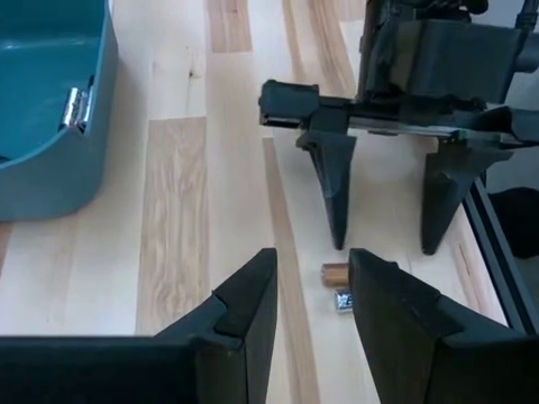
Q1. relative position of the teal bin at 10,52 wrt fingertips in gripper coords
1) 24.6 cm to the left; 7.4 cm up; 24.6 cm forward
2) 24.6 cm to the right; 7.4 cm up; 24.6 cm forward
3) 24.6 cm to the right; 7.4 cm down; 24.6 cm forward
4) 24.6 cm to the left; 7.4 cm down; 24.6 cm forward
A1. 1

